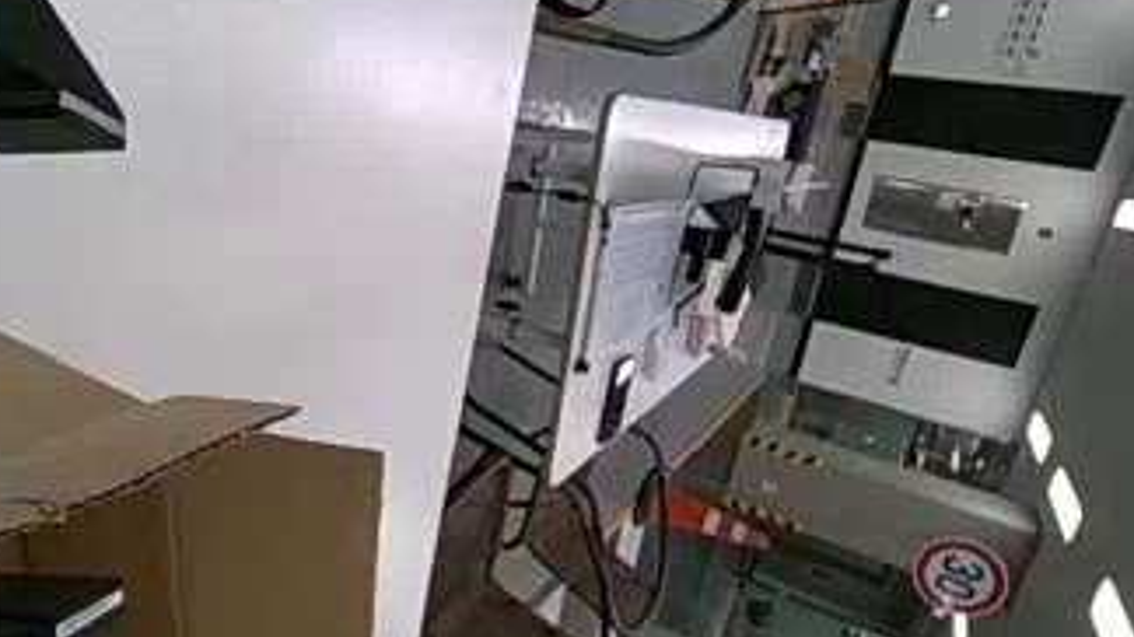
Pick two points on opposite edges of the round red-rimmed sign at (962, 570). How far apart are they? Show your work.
Physical size ≈ 40.8 cm
Edges: (962, 540), (962, 610)
Size in the image = 610 - 540 = 70 px
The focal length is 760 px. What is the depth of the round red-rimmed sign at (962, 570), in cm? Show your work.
Distance = focal length · physical size / size in the image = 760 · 40.8 / 70 = 443.0 cm
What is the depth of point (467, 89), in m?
0.506
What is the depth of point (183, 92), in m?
0.335
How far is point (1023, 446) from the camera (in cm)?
828.2
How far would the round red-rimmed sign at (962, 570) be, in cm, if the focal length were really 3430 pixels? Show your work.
Distance = focal length · physical size / size in the image = 3430 · 40.8 / 70 = 1999.2 cm
